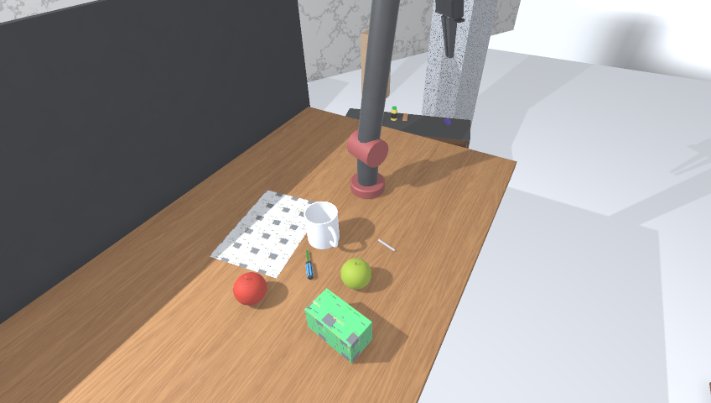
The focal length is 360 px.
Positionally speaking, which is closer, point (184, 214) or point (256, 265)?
point (256, 265)

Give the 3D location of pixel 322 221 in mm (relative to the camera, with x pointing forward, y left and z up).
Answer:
(1024, 95, -57)

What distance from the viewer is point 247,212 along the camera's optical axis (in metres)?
1.09

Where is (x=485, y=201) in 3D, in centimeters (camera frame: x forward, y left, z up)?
(110.3, -40.3, -0.1)

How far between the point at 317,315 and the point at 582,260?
1879mm

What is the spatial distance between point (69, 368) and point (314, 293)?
53.1 centimetres

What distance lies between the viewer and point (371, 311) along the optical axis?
829 millimetres

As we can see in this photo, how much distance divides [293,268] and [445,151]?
2.367 ft

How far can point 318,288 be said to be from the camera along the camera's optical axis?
882 mm

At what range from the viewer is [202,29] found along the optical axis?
1.04 metres

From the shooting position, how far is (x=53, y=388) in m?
0.72

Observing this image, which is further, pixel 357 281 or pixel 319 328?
pixel 357 281

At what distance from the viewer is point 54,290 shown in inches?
35.35

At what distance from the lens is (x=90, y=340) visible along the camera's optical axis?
79.4 cm

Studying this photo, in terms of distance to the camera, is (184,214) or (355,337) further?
(184,214)

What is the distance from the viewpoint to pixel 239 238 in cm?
101.5

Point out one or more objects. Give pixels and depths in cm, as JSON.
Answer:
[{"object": "box", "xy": [339, 325], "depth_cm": 72.5}, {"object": "mug", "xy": [322, 231], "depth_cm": 92.9}]

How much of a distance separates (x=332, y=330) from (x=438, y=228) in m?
0.46
